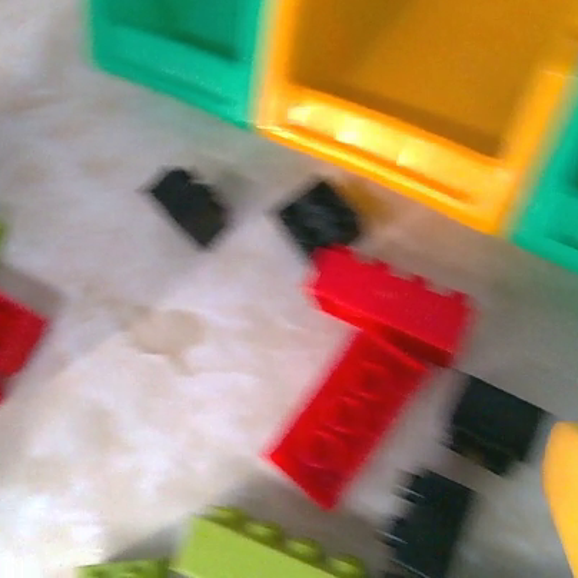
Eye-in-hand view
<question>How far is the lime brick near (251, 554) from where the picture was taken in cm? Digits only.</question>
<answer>19.4</answer>
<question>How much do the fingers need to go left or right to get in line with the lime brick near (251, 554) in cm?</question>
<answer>0.5 to the left</answer>
